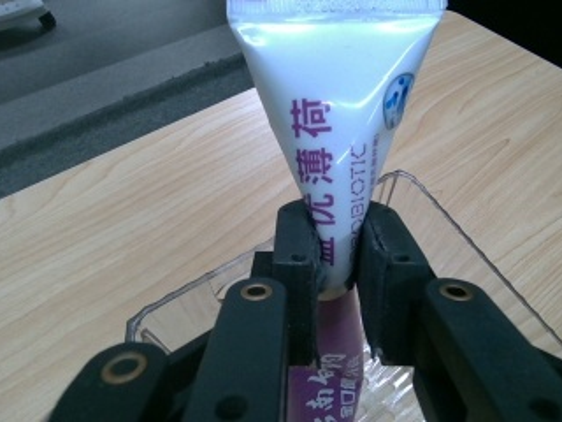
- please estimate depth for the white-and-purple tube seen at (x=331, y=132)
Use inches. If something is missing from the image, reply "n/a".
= 3.0
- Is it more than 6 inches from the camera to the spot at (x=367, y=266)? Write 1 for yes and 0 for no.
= 0
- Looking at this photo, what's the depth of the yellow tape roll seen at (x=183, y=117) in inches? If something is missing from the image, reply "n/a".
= n/a
